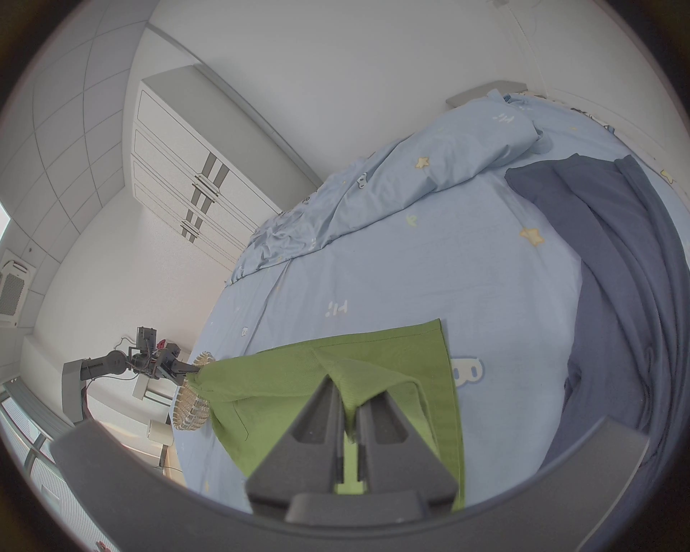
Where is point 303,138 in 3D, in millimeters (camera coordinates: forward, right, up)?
(1215, -321, 1066)

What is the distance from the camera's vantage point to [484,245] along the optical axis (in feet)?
0.734

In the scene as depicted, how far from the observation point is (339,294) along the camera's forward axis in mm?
366

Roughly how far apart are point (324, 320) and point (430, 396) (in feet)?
0.758

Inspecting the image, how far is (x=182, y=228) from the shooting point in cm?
169.9

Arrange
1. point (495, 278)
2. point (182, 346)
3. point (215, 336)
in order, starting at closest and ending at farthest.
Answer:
point (495, 278) → point (215, 336) → point (182, 346)

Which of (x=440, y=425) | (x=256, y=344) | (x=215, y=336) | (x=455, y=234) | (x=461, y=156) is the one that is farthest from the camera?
(x=215, y=336)

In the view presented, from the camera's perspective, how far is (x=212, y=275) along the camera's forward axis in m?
2.251

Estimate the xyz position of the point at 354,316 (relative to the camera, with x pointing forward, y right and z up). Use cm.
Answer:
(31.0, 1.6, -6.6)

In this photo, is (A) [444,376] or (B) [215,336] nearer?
(A) [444,376]

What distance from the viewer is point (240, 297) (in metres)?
0.805

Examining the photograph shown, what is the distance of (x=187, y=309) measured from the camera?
7.443 ft

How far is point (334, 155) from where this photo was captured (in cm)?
129.9

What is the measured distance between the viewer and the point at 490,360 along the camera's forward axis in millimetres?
151

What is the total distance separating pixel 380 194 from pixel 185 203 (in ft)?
6.193

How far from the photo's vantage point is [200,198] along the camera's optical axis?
1.260 m

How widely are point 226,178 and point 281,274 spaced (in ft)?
3.281

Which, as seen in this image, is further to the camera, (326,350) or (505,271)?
(326,350)

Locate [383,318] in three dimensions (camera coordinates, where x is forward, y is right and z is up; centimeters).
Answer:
(27.1, 5.7, -6.2)

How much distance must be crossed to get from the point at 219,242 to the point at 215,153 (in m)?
1.061

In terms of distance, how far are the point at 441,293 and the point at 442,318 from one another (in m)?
0.036

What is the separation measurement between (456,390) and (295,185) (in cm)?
155.8

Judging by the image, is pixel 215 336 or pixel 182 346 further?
pixel 182 346
